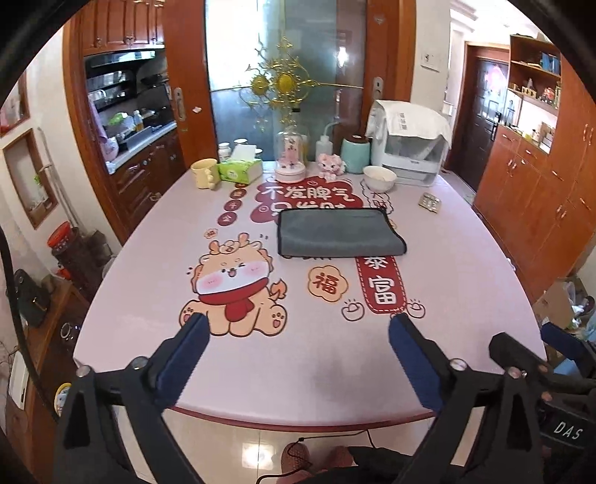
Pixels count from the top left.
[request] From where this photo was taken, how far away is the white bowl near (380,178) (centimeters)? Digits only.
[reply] 71.1
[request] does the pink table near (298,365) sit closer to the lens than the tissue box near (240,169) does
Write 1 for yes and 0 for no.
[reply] 1
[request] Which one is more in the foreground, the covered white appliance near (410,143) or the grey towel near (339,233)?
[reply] grey towel
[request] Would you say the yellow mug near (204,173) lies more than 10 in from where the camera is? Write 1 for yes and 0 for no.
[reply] 1
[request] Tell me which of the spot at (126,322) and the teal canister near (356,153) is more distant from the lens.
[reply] teal canister near (356,153)
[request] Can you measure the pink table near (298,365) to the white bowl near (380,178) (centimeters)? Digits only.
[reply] 63.6
